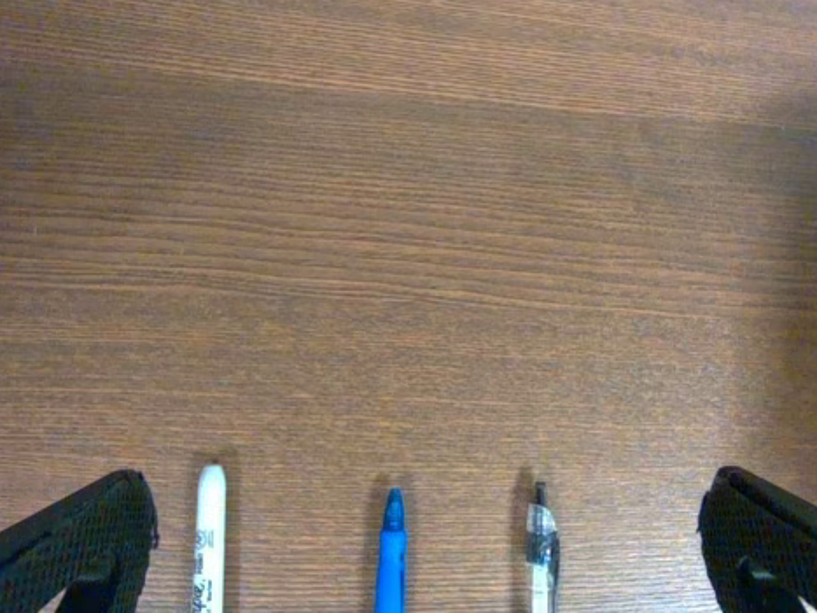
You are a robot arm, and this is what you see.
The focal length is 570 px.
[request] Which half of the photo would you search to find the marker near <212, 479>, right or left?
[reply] left
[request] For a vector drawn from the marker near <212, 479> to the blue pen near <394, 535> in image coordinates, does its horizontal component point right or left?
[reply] right
